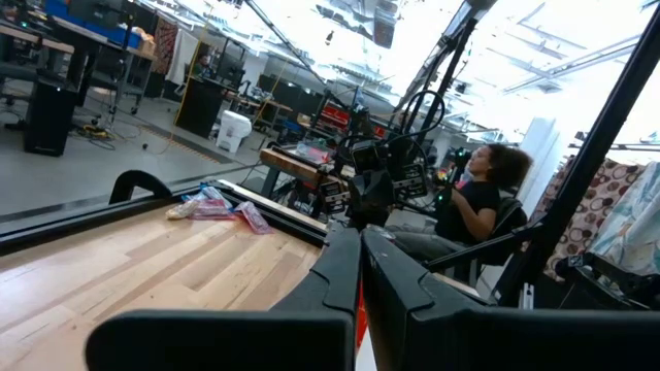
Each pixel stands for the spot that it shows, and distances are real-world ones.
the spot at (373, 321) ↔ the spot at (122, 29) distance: 16.4 ft
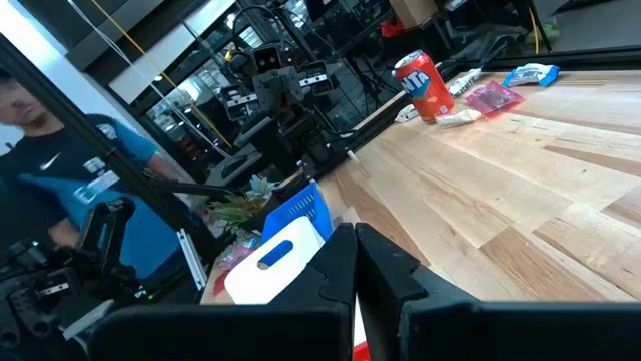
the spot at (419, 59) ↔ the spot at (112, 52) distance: 12.4 ft
